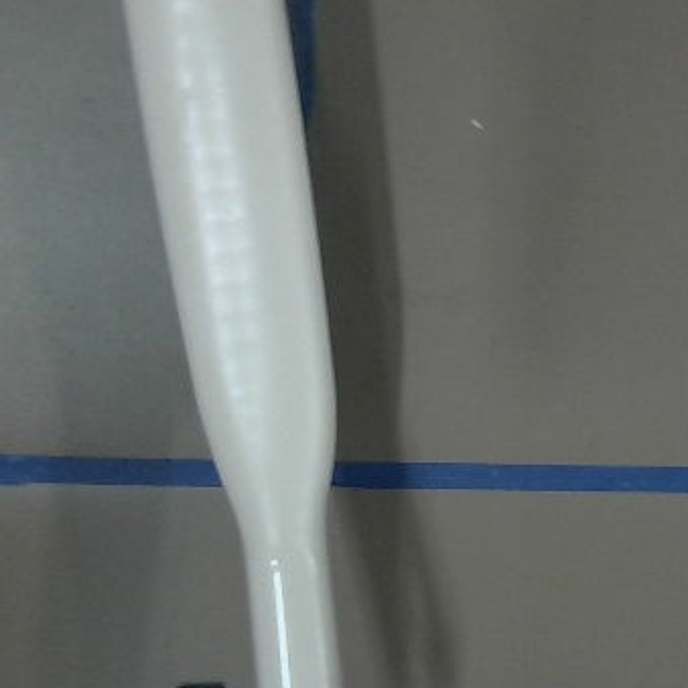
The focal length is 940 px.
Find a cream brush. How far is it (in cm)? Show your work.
Pixel: (238, 281)
Endpoints: (197, 407), (333, 384)
Size in the image = √((333 − 197)² + (407 − 384)²) = 138 px
Real size ≈ 3.7 cm
Depth = focal length × real size ÷ size in the image = 940 × 3.7 ÷ 138 = 25.2 cm
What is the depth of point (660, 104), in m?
0.294
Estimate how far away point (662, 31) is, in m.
0.287
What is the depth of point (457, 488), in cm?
32.6
